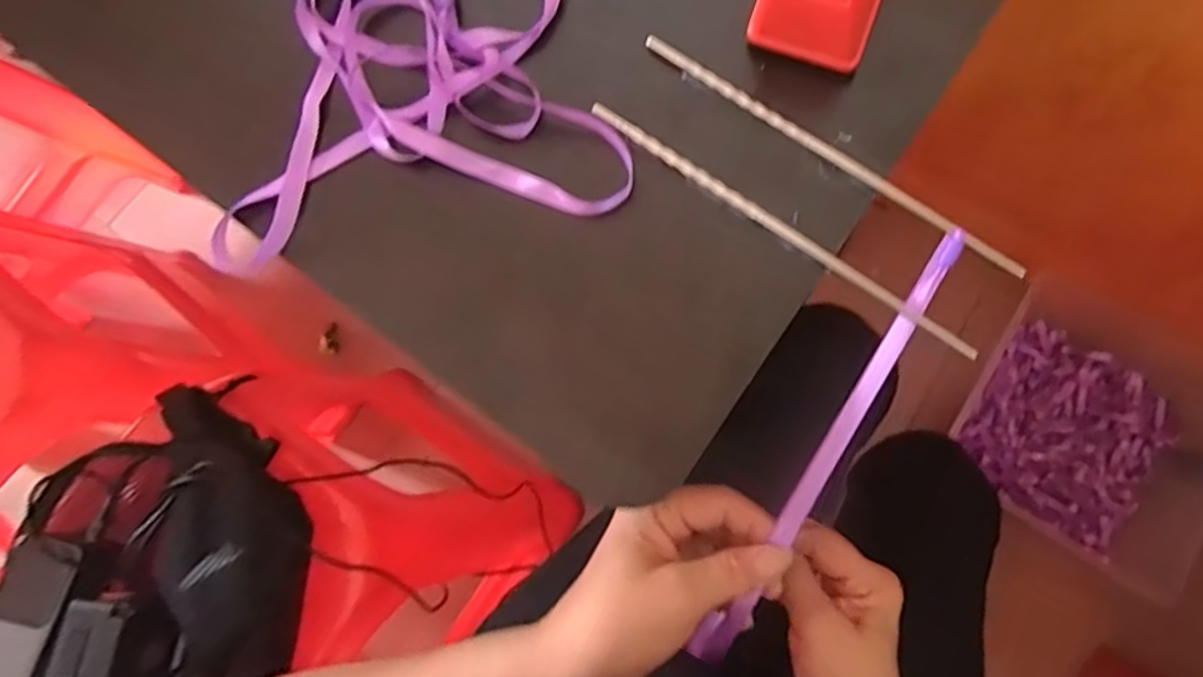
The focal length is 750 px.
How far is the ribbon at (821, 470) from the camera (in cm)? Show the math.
Opposite edges: (964, 242), (700, 660)
Physical size: about 24.5 cm
Size in the image = sqrt((964 - 700)^2 + (660 - 242)^2) = 494 px
Depth = focal length * physical size / size in the image = 750 * 24.5 / 494 = 37.2 cm
